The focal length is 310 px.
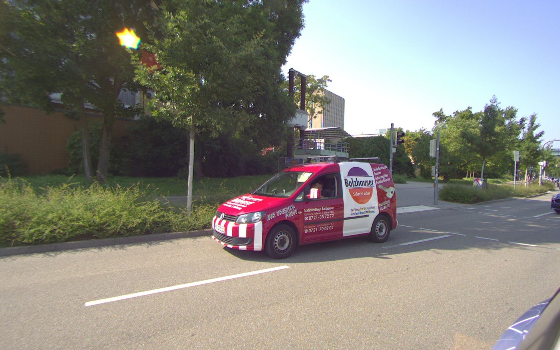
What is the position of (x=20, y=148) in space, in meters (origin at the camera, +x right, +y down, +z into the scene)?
(-17.19, -1.69, 19.96)

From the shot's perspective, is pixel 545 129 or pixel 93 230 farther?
pixel 545 129

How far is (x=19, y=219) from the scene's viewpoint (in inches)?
228

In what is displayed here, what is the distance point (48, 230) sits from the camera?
5.66 meters

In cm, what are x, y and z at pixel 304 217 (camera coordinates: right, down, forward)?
(45, 77, 576)

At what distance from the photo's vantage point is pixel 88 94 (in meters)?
12.0

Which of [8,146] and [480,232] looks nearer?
[480,232]

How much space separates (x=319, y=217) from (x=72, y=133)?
22438 mm

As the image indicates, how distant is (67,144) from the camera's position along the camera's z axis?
21588 mm

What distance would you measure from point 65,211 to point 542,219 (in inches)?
567

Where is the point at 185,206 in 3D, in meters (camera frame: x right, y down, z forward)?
(-2.48, 0.81, 8.09)

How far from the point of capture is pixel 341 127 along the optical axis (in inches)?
2754

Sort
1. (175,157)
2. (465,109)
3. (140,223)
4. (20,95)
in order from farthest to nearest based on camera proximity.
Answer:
(465,109), (175,157), (20,95), (140,223)

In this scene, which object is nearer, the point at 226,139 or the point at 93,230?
the point at 93,230

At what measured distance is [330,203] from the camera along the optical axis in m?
6.15

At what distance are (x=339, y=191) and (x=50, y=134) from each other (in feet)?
75.4

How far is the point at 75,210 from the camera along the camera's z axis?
6007 mm

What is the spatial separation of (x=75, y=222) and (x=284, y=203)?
421 centimetres

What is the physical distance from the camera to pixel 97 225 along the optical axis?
634 centimetres

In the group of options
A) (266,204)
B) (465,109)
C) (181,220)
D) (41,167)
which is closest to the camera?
(266,204)

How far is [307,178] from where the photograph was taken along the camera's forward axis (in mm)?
6435

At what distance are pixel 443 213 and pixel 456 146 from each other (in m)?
27.6

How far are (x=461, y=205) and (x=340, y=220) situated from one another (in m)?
11.9
